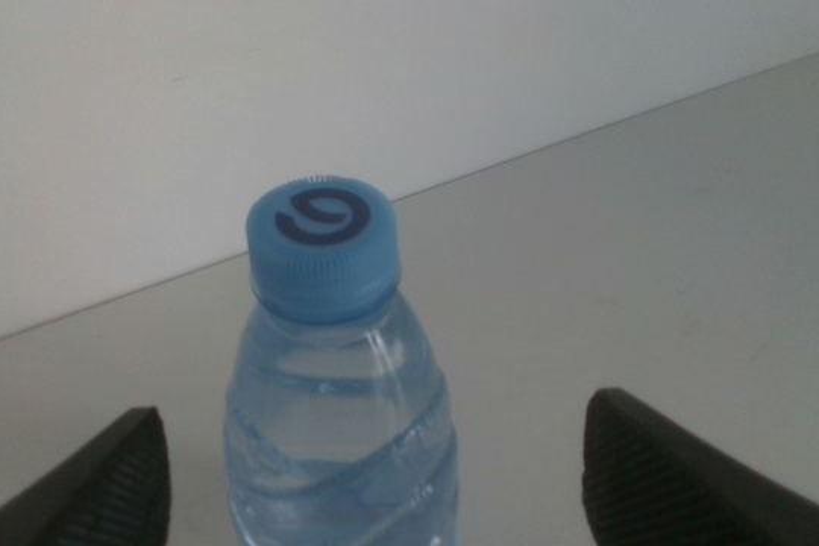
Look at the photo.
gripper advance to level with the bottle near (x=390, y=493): 12.7 cm
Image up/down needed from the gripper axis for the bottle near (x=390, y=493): down
